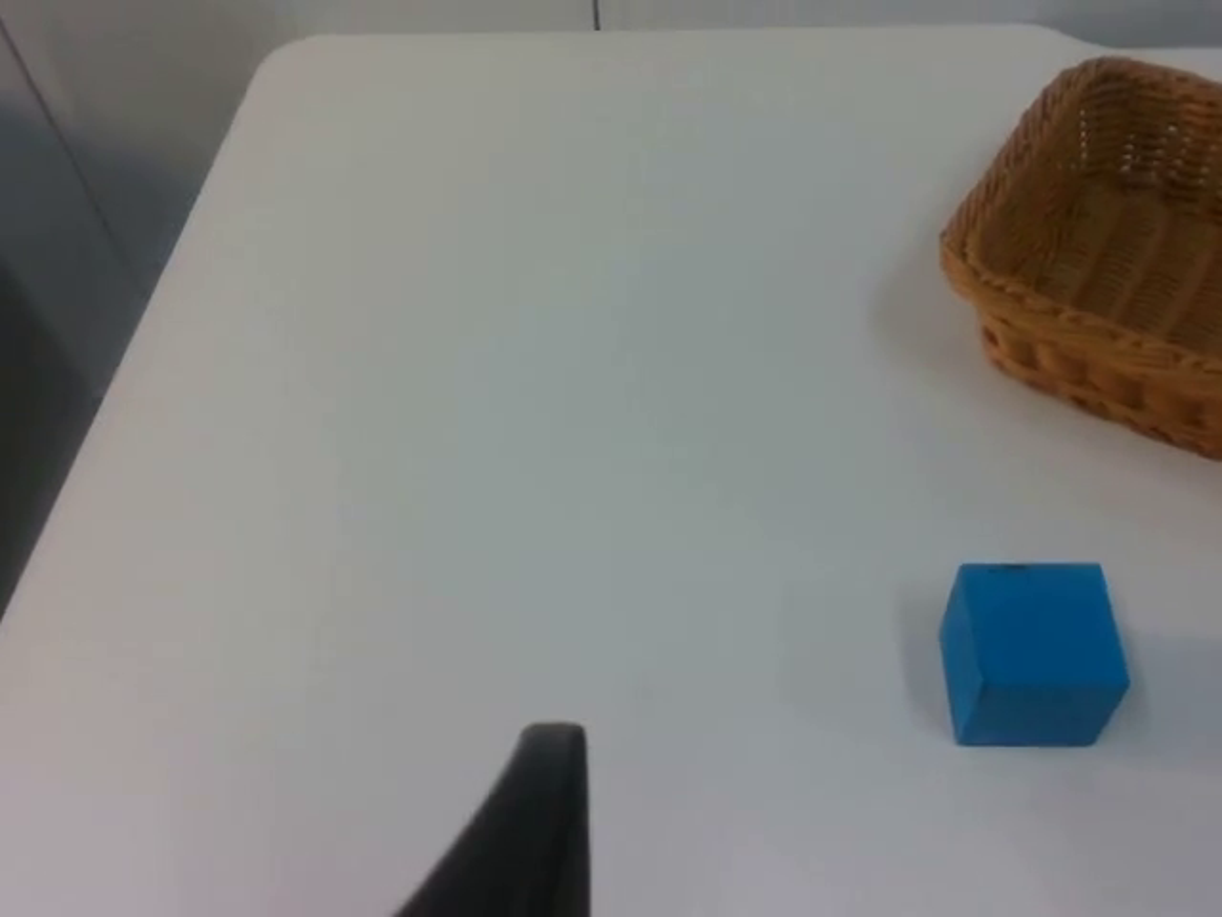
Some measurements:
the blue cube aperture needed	0.07 metres
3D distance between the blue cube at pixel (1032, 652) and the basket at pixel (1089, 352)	0.14 metres
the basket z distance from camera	0.47 metres
